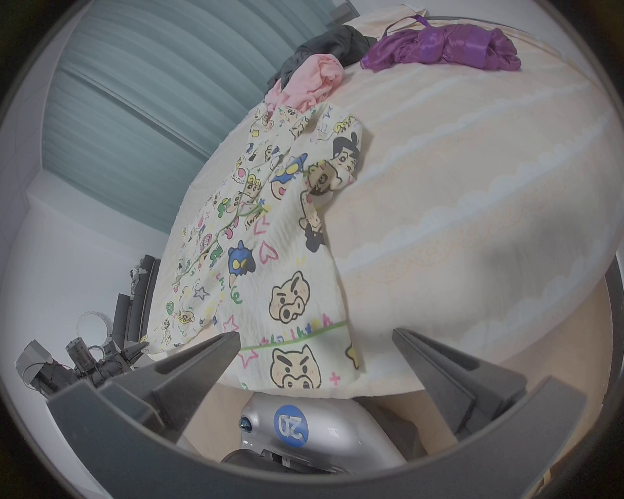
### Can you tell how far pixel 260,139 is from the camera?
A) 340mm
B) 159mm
A

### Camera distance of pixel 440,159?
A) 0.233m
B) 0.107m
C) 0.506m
B

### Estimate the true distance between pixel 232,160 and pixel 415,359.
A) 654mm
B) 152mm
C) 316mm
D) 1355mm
A

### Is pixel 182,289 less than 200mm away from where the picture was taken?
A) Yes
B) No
B

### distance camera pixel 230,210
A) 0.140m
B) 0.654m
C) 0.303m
C

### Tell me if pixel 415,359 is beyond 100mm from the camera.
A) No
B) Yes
A

